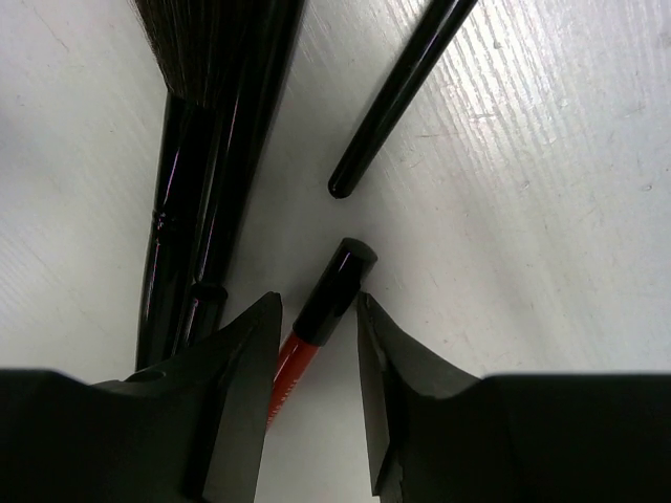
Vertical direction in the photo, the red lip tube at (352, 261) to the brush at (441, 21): up.
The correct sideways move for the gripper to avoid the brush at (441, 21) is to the left.
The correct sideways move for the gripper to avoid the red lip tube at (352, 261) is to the left.
